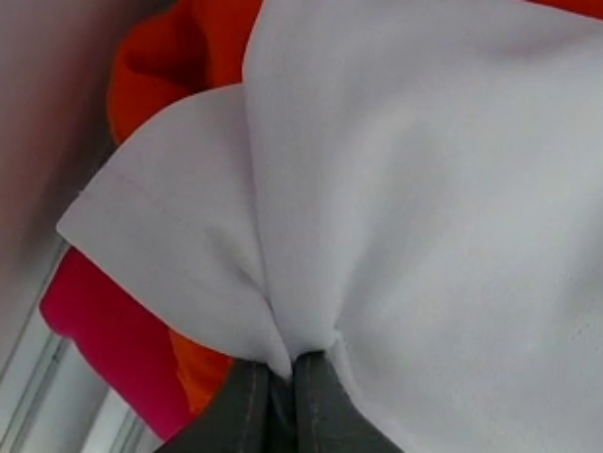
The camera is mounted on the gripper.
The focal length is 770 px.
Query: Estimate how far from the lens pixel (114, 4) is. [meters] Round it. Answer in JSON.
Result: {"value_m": 0.20}
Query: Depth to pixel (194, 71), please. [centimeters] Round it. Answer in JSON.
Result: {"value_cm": 20}
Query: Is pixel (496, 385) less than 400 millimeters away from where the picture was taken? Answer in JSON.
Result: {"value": true}
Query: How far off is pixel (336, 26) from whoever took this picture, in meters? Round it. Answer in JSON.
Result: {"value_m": 0.16}
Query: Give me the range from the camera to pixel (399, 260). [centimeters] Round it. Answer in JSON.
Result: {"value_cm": 15}
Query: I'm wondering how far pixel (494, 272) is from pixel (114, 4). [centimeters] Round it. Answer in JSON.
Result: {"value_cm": 12}
